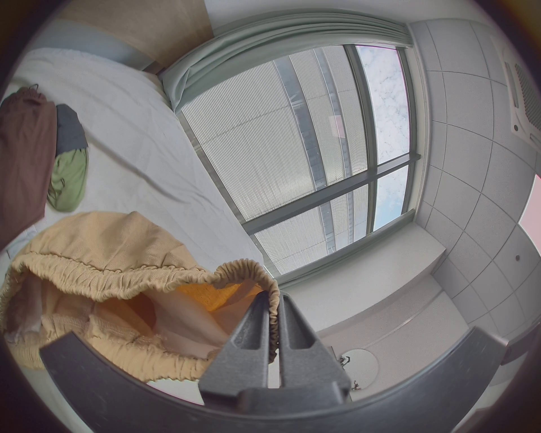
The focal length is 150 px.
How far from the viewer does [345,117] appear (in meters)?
1.125

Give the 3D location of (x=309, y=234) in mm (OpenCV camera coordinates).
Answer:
(470, 203, 1697)

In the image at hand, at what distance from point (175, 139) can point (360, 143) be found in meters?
1.674

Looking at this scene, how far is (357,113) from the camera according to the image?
111.9cm

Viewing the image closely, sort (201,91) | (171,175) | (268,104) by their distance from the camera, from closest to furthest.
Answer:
(171,175) → (201,91) → (268,104)

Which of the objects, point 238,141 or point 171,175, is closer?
point 171,175

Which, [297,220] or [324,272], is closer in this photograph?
[297,220]

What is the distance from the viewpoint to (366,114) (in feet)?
3.625

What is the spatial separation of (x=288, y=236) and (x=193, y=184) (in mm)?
1152

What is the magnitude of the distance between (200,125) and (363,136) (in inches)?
61.63

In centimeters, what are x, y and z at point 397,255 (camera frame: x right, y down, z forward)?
(189.3, 56.9, 169.4)

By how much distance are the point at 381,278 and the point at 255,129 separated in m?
2.296

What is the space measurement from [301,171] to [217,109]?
922 millimetres

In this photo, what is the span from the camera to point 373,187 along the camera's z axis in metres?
1.539

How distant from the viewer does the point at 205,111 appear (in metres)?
0.887

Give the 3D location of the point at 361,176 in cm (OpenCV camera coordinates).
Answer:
(106.0, -46.5, 147.4)

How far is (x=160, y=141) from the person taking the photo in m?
0.557

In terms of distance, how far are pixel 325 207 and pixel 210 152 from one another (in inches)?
49.60

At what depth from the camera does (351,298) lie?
1568 millimetres

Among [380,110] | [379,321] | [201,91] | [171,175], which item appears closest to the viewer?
[171,175]

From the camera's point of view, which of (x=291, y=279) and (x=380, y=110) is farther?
(x=291, y=279)

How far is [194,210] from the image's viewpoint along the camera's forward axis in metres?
0.683

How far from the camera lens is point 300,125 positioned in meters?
1.114
